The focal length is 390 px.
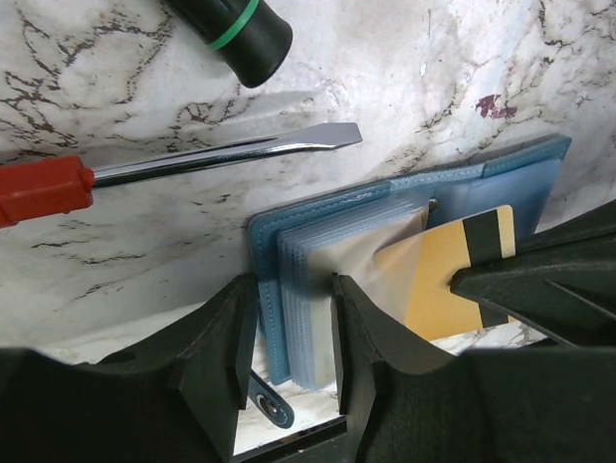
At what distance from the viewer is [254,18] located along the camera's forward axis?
86 mm

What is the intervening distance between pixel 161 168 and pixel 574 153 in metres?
0.208

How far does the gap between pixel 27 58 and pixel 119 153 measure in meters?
0.028

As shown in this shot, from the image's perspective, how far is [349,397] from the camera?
9.7 cm

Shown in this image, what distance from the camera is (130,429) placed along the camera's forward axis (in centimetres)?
5.3

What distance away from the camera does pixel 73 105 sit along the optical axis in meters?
0.094

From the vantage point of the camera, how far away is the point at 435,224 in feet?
0.541

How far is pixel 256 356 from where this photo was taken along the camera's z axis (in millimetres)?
175

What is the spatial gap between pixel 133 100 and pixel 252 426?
186mm

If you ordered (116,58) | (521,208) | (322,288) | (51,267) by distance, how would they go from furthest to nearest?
(521,208) → (322,288) → (51,267) → (116,58)

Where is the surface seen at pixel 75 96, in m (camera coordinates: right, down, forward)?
(-0.056, -0.032, 0.093)

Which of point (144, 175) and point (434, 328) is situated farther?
point (434, 328)

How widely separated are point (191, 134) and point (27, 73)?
0.039 metres

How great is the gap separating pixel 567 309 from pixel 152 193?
171 millimetres

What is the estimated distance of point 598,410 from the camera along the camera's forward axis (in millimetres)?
30

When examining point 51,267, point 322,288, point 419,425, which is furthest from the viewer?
point 322,288

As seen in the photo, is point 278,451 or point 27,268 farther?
point 278,451

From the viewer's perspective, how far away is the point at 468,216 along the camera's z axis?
6.07 inches

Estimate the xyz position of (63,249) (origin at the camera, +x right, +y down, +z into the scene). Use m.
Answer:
(-0.071, 0.005, 0.113)

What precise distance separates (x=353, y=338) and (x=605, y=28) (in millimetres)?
171

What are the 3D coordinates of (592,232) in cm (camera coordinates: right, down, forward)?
(11.2, 0.0, 15.1)

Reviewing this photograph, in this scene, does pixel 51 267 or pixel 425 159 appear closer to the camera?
pixel 51 267

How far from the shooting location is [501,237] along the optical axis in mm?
158
